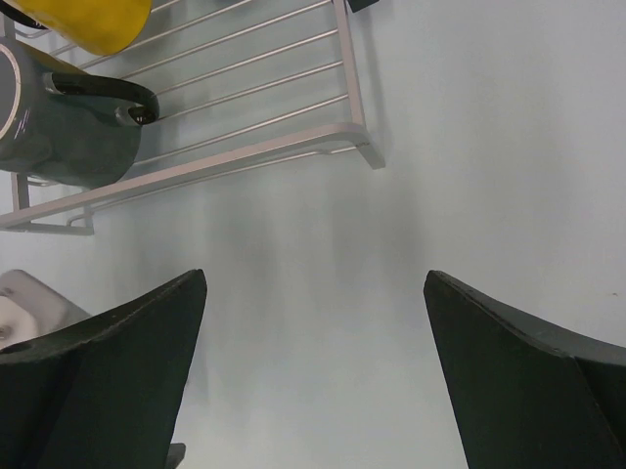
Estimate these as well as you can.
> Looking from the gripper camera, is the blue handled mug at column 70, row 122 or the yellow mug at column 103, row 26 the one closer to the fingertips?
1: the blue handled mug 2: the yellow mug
1
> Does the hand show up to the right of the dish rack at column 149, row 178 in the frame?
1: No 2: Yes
2
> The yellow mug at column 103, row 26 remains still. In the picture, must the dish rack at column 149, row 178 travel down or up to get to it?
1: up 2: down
1
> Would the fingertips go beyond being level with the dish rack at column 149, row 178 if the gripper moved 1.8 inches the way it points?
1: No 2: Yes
1
